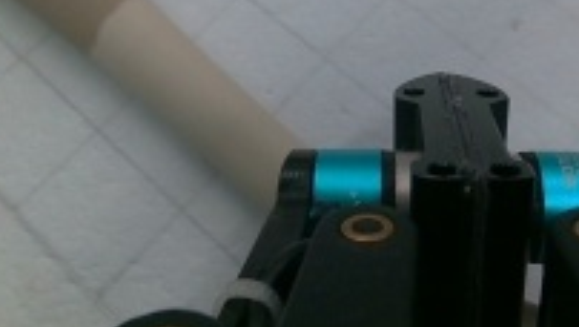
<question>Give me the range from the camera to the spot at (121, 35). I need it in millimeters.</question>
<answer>120 millimeters</answer>
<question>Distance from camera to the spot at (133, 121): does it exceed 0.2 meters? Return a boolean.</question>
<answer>False</answer>
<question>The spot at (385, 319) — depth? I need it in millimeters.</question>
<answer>53 millimeters</answer>
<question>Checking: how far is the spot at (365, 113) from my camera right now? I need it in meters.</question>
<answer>0.118 meters</answer>
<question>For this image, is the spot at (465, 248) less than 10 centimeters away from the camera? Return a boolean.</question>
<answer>True</answer>
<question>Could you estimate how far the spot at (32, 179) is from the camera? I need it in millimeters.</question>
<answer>124 millimeters</answer>
